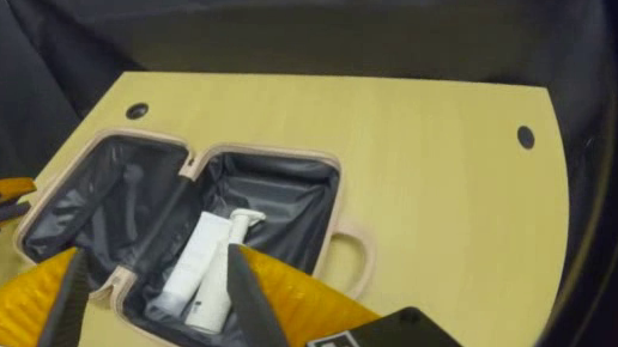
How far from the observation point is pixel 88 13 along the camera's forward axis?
0.587 m

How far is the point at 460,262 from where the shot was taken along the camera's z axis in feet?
1.649

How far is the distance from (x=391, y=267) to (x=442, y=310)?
0.105 metres

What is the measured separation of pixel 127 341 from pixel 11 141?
708 millimetres

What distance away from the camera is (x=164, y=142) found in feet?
2.042

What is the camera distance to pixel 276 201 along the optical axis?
0.565 m

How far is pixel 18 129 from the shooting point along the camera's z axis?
0.757m

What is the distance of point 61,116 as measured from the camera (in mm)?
780

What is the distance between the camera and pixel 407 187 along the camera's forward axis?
0.590 meters

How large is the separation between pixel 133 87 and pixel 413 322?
32.29 inches

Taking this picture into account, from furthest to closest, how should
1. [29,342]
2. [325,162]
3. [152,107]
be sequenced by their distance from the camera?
[152,107], [325,162], [29,342]

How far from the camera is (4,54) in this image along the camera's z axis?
604 millimetres

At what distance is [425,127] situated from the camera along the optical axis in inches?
25.55

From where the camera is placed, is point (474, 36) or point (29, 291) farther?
point (474, 36)

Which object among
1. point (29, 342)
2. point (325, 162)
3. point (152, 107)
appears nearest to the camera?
point (29, 342)

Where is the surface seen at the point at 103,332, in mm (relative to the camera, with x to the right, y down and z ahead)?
(-248, 254, 440)

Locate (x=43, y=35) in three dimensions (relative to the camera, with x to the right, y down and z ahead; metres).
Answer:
(-0.534, -0.331, 0.634)

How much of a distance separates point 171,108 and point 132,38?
0.176 m

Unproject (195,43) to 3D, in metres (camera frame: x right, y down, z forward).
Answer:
(-0.208, -0.287, 0.701)

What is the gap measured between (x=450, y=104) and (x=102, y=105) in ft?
2.293

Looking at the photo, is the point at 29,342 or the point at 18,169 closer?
the point at 29,342

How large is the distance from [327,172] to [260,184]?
0.105 meters
